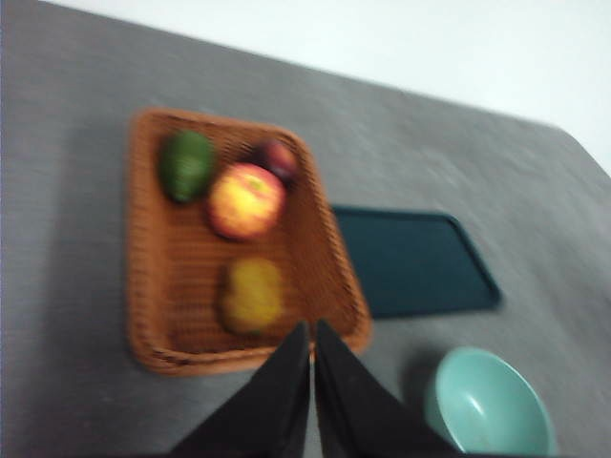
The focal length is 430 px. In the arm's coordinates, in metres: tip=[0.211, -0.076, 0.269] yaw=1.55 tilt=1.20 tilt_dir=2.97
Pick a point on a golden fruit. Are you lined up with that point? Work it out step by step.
Golden fruit: at (253, 293)
Going straight down, the gripper lands: below the picture
Offset right in the picture ≈ 0.015 m
Offset up in the picture ≈ 0.158 m
Picture right, in the arm's axes = (cos(yaw), sin(yaw)) = (cos(1.55), sin(1.55)) = (0.021, 1.000)
Picture up, in the arm's axes = (-sin(yaw), cos(yaw)) = (-1.000, 0.021)
Move = offset right × picture right + offset up × picture up = 0.015 × (0.021, 1.000) + 0.158 × (-1.000, 0.021) = (-0.158, 0.018) m
Target = tip + move = (0.211, -0.076) + (-0.158, 0.018) = (0.053, -0.058) m
Distance to move = √((-0.158)² + 0.018²) = 0.159 m
Lined up (within 0.02 m)? 0.159 ≥ 0.02, so no
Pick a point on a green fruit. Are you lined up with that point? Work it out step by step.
Green fruit: at (186, 164)
Going straight down, the gripper lands: below the picture
Offset right in the picture ≈ -0.068 m
Offset up in the picture ≈ 0.283 m
Picture right, in the arm's axes = (cos(yaw), sin(yaw)) = (cos(1.55), sin(1.55)) = (0.021, 1.000)
Picture up, in the arm's axes = (-sin(yaw), cos(yaw)) = (-1.000, 0.021)
Move = offset right × picture right + offset up × picture up = -0.068 × (0.021, 1.000) + 0.283 × (-1.000, 0.021) = (-0.284, -0.062) m
Target = tip + move = (0.211, -0.076) + (-0.284, -0.062) = (-0.073, -0.138) m
Distance to move = √((-0.284)² + (-0.062)²) = 0.291 m
Lined up (within 0.02 m)? 0.291 ≥ 0.02, so no
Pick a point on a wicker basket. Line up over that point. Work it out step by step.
Wicker basket: at (152, 287)
Going straight down, the gripper lands: below the picture
Offset right in the picture ≈ -0.063 m
Offset up in the picture ≈ 0.145 m
Picture right, in the arm's axes = (cos(yaw), sin(yaw)) = (cos(1.55), sin(1.55)) = (0.021, 1.000)
Picture up, in the arm's axes = (-sin(yaw), cos(yaw)) = (-1.000, 0.021)
Move = offset right × picture right + offset up × picture up = -0.063 × (0.021, 1.000) + 0.145 × (-1.000, 0.021) = (-0.146, -0.060) m
Target = tip + move = (0.211, -0.076) + (-0.146, -0.060) = (0.065, -0.136) m
Distance to move = √((-0.146)² + (-0.060)²) = 0.158 m
Lined up before the move (within 0.02 m)? 0.158 ≥ 0.02, so no
